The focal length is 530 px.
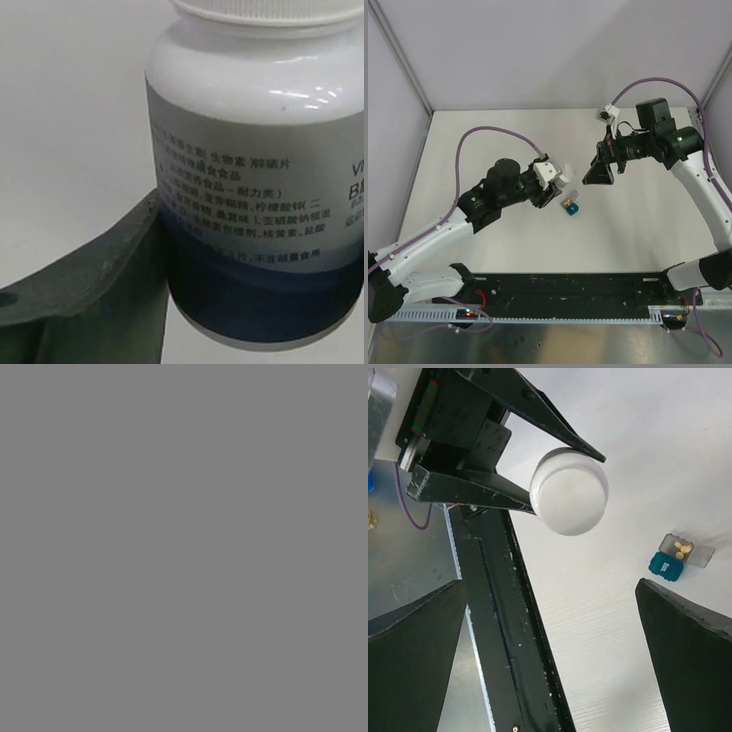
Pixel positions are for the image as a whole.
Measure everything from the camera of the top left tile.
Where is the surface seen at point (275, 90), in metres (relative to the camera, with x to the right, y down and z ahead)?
(0.016, -0.015, 0.087)

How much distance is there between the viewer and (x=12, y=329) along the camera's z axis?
66 mm

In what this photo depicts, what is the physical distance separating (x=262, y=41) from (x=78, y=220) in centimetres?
35.3

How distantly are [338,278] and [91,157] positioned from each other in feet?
1.11

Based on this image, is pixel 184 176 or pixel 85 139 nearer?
pixel 184 176

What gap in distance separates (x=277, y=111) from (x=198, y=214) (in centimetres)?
2.9

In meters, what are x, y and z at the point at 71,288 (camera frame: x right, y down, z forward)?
(-0.017, 0.017, 0.090)

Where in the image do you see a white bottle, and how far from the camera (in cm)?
(269, 147), 9.1 cm

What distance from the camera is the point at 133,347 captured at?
4.29 inches

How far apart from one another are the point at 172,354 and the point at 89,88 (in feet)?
0.72

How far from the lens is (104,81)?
17.64 inches

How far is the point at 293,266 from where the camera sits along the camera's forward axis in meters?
0.11

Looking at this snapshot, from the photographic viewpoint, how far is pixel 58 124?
0.45m

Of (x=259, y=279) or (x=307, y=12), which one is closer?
(x=307, y=12)

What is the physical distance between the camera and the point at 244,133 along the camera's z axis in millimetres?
90

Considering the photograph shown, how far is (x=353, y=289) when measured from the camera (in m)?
0.12

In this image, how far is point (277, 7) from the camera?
0.08 meters

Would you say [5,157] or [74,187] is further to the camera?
[5,157]
